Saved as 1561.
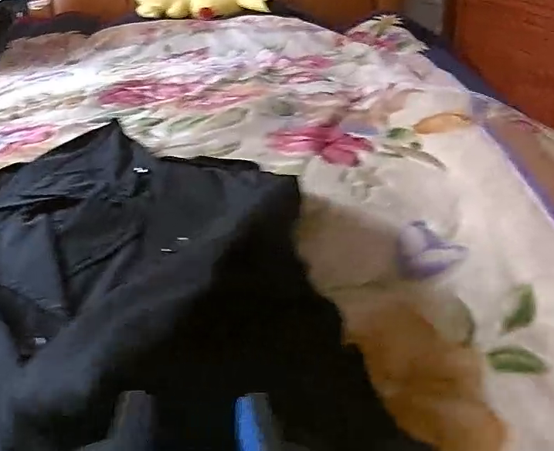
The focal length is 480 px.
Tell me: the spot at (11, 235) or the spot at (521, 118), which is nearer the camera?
the spot at (11, 235)
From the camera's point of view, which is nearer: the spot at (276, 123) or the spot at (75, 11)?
the spot at (276, 123)
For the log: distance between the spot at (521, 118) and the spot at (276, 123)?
0.385 m
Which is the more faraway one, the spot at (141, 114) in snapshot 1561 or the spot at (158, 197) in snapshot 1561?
the spot at (141, 114) in snapshot 1561
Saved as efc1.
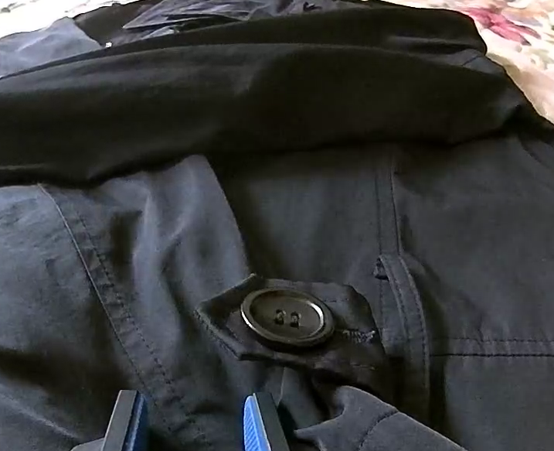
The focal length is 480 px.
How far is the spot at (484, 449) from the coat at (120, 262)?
0.125 m
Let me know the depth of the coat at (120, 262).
0.150 m
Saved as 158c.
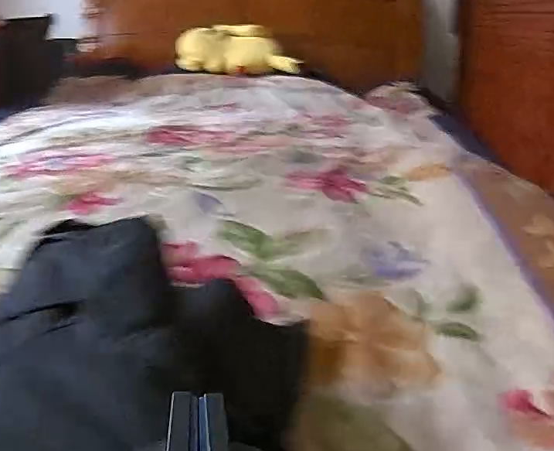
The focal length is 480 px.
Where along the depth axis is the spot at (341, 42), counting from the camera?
1.900 m
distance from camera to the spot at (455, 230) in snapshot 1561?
0.464 m
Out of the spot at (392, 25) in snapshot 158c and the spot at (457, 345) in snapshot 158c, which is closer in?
the spot at (457, 345) in snapshot 158c
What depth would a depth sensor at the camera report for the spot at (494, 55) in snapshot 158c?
1.377 m
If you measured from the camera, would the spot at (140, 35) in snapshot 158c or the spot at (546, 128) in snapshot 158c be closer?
the spot at (546, 128) in snapshot 158c
